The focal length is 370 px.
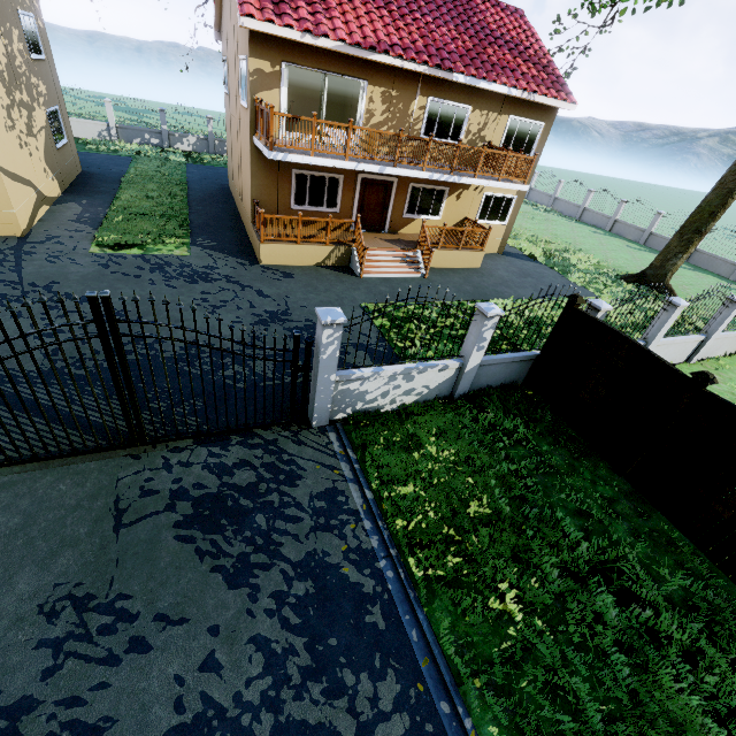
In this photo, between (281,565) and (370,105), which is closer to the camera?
(281,565)

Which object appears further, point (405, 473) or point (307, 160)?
point (307, 160)

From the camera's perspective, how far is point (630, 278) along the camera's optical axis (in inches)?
754

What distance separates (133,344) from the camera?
529cm

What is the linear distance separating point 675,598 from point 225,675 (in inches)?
256

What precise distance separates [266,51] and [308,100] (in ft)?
23.3

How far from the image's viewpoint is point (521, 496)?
6.76 m

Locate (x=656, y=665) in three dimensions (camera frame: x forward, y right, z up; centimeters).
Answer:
(497, 389, -401)

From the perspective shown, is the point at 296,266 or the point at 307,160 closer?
the point at 307,160

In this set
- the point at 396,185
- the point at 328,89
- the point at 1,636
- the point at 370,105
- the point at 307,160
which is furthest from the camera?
the point at 328,89

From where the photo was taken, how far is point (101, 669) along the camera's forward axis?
401cm

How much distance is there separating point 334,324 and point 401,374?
7.10ft

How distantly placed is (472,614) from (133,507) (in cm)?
509

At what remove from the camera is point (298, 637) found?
4.55 m

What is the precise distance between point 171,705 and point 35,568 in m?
2.50

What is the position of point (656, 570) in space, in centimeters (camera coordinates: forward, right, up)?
(593, 464, -327)

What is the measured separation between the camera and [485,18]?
1565cm

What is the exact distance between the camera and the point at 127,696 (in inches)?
153

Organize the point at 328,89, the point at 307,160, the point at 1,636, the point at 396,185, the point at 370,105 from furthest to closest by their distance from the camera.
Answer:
1. the point at 328,89
2. the point at 396,185
3. the point at 370,105
4. the point at 307,160
5. the point at 1,636

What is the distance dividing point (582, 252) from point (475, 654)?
2330cm

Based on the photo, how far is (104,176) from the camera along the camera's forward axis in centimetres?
1888

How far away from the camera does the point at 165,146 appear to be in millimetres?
26578

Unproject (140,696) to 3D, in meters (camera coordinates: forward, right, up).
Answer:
(3.90, -2.40, -3.48)
